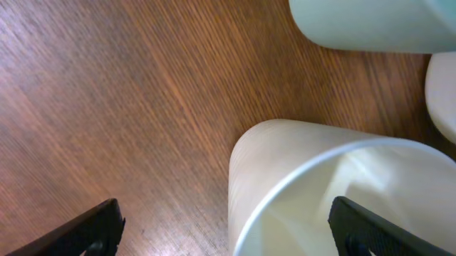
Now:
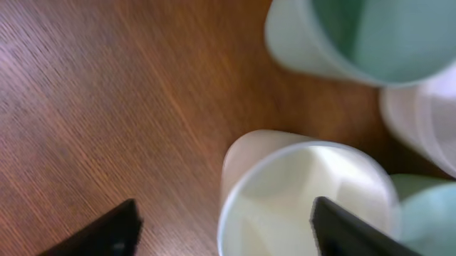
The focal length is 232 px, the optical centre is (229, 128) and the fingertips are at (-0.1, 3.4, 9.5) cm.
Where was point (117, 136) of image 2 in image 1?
[99, 122]
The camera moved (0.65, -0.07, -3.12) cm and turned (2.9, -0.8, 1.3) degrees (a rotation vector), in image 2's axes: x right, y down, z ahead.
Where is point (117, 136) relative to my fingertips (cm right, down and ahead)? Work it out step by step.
Match in image 1: (99, 122)
Lens distortion: small
Corrected for the turn = (99, 122) rotated by (-2.9, 0.8, -1.3) degrees = (103, 137)
Disparity in x = 103 − 117 = -14 px
Pixels from centre = 103 − 229 = -126 px
Depth = (focal length × move right − pixels from centre × move ahead) / disparity = (232 × 0.65 − (-126) × (-3.12)) / (-14) = (150.8 − 393.12) / (-14) = -242.32 / (-14) = 17.3 cm
Right of the camera = (x − centre x) × depth / focal length = (117 − 229) × 17.3 / 232 = -8.4 cm
Down from the camera = (y − centre y) × depth / focal length = (136 − 128) × 17.3 / 232 = 0.6 cm
From the fingertips = (right, down, depth) − fingertips = (-8.4, 0.6, 17.3) − (-0.1, 3.4, 9.5) = (-8.3, -2.8, 7.8) cm
Would closing now pinch that exact spot? no
